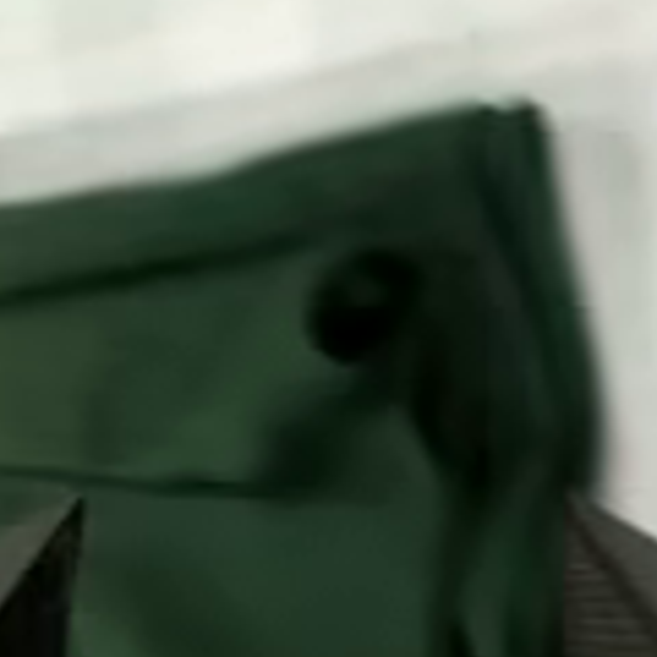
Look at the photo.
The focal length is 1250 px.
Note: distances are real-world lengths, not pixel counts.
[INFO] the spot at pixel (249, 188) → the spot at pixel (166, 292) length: 1.7 inches.
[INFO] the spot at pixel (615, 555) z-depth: 6.7 inches.
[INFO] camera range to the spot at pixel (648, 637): 6.3 inches.
